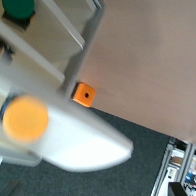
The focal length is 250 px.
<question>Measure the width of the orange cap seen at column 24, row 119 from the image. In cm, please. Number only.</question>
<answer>4.1</answer>
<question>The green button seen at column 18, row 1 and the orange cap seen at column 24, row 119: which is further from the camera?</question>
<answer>green button</answer>
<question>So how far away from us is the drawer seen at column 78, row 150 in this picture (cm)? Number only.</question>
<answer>30.1</answer>
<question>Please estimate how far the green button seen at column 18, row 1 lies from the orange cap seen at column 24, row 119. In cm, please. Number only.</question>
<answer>17.7</answer>
